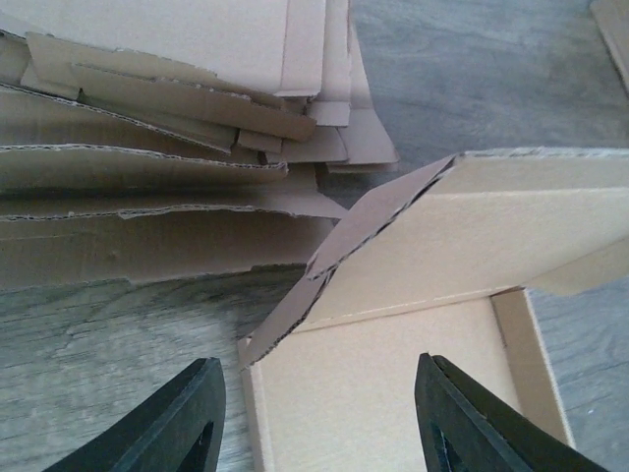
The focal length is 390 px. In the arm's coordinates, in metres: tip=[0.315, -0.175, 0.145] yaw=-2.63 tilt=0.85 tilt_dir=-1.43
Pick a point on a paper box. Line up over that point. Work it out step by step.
Paper box: pixel (352, 361)
Where the gripper would land: (230, 377)
Error right in the image ≈ 0.075 m
Error up in the image ≈ 0.009 m
Image right, in the arm's axes = (cos(yaw), sin(yaw)) = (cos(-2.63), sin(-2.63)) = (-0.872, -0.490)
Image up, in the arm's axes = (-sin(yaw), cos(yaw)) = (0.490, -0.872)
Move = error right * image right + error up * image up = 0.075 * (-0.872, -0.490) + 0.009 * (0.490, -0.872) = (-0.061, -0.045) m
Goal = tip + move = (0.315, -0.175) + (-0.061, -0.045) = (0.254, -0.220) m
Distance to move = sqrt((-0.061)^2 + (-0.045)^2) = 0.076 m
Lined up before the move (within 0.02 m)? 0.076 >= 0.02, so no
